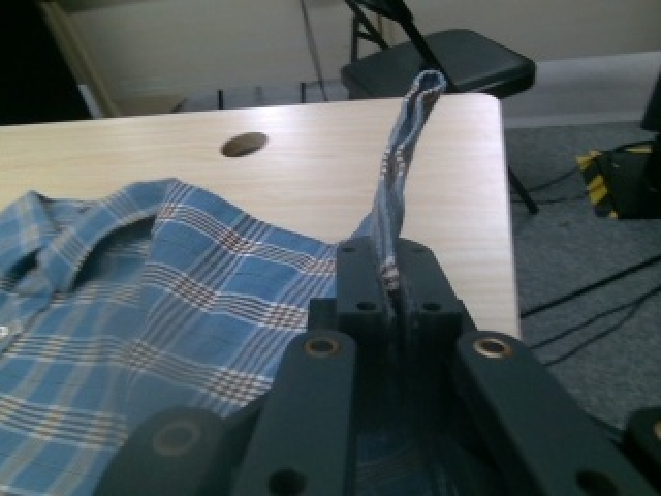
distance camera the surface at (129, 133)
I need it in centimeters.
about 53.4 cm
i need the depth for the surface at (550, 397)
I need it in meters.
about 0.058 m
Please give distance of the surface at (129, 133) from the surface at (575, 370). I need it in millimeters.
about 925 mm
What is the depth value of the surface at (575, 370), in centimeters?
about 91.6 cm
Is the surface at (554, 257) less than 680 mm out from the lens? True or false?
false
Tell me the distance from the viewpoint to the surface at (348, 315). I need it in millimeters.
about 80 mm
